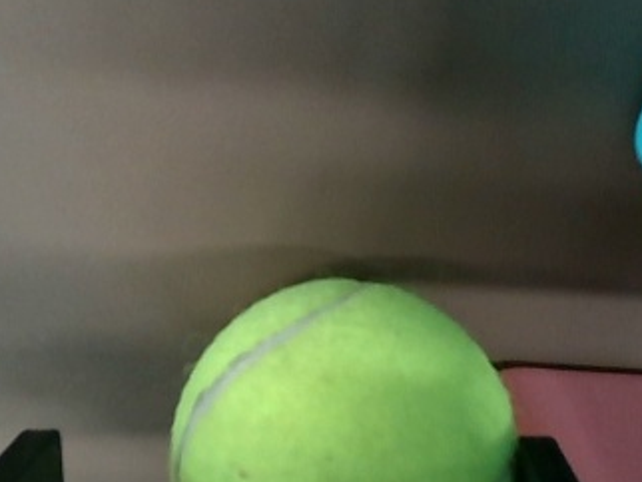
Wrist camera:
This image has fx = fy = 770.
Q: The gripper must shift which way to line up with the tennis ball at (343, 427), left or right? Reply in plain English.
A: Horizontally, the tennis ball at (343, 427) is offset from the gripper to the right.
